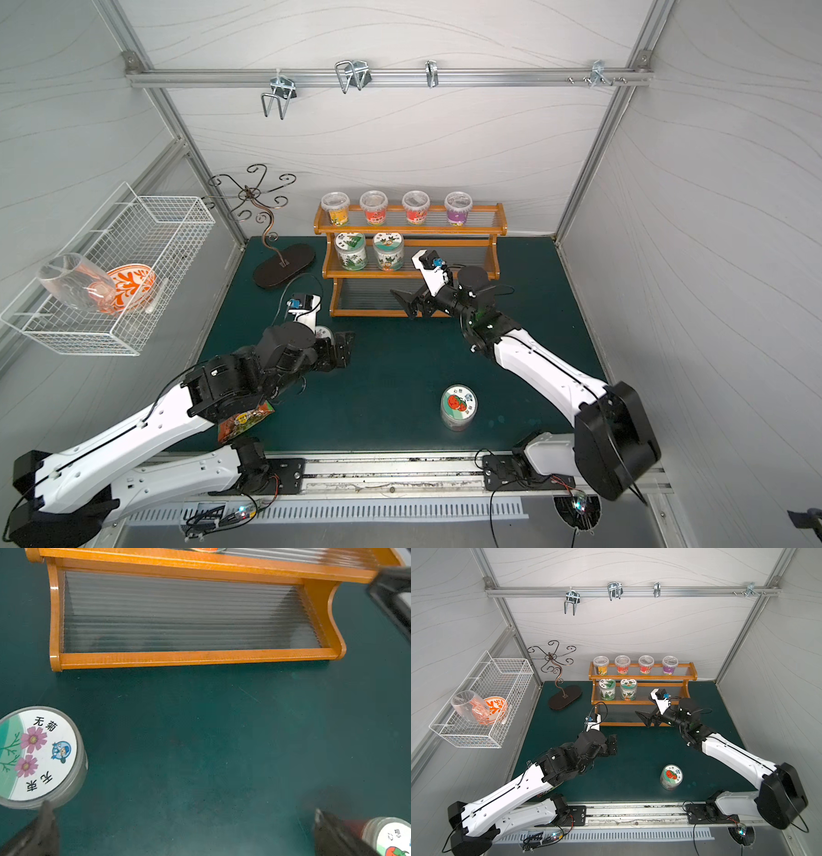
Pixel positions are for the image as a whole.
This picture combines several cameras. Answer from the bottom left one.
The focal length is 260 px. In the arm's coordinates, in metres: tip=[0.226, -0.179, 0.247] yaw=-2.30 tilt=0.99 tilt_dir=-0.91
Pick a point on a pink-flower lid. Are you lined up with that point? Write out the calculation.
Pink-flower lid: pixel (31, 756)
Going straight down, the gripper lands at: (133, 828)
Error right in the image ≈ -0.100 m
Error up in the image ≈ 0.052 m
Image right, in the arm's axes = (cos(yaw), sin(yaw)) = (cos(-2.30), sin(-2.30)) = (-0.666, -0.746)
Image up, in the arm's axes = (-sin(yaw), cos(yaw)) = (0.746, -0.666)
Move = error right * image right + error up * image up = -0.100 * (-0.666, -0.746) + 0.052 * (0.746, -0.666) = (0.105, 0.040) m
Goal = tip + move = (0.226, -0.179) + (0.105, 0.040) = (0.331, -0.139) m
Distance to move = sqrt(0.105^2 + 0.040^2) = 0.112 m
Lined up (within 0.02 m)? 0.112 >= 0.02, so no
